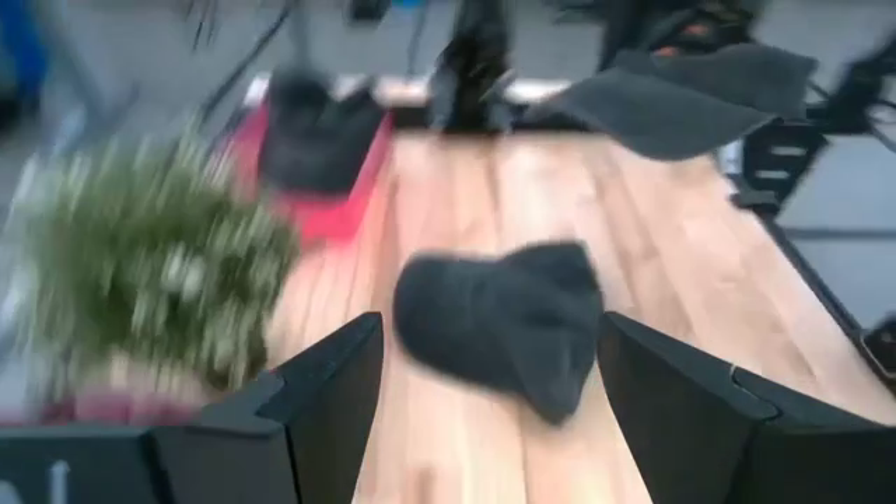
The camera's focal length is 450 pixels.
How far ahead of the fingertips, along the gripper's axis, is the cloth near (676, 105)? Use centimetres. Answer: 25.0 cm along the approach axis.
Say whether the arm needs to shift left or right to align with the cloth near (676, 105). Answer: Easy: right.
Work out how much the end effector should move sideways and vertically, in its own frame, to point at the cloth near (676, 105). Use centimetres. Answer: It's 15.3 cm to the right and 4.7 cm up.
